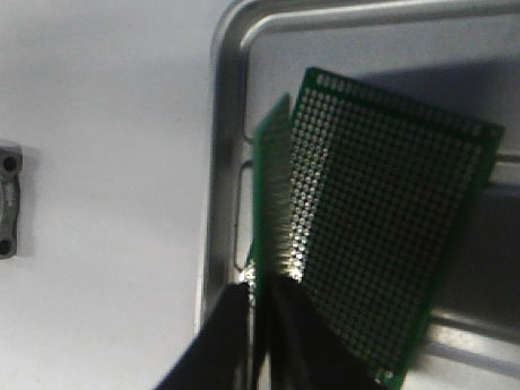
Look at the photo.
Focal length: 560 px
Say whether the tray seen at (227, 138) is less than 10 cm from the pincer tips. (yes/no)
=> yes
Say whether the green circuit board seen at (275, 218) is less than 1 cm from the pincer tips. (yes/no)
=> no
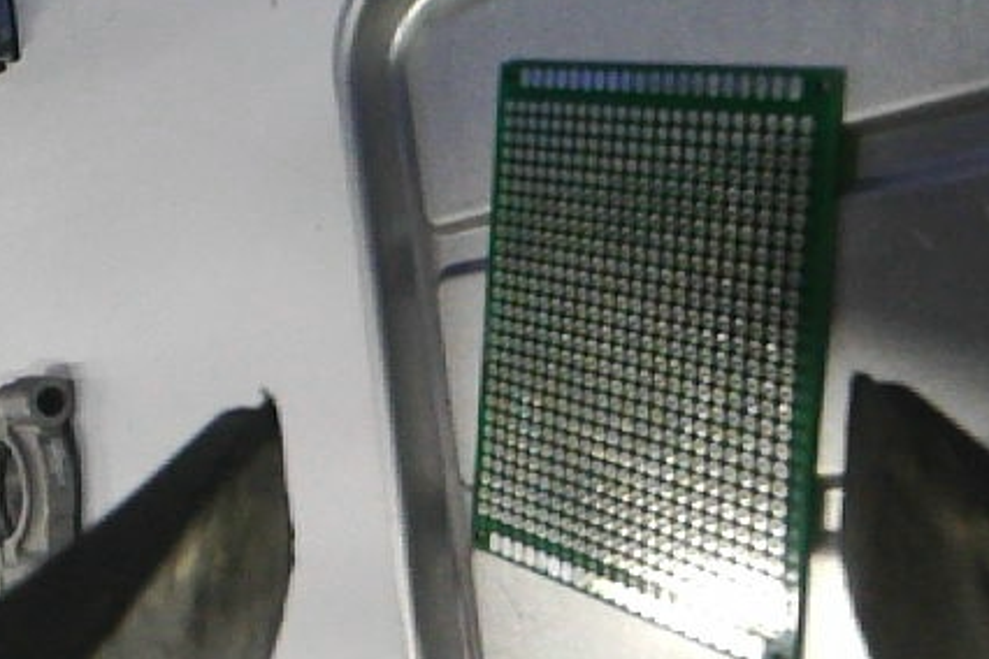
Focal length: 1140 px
Say whether the tray seen at (414, 407) is less than 14 cm from the pincer tips. (yes/no)
=> yes
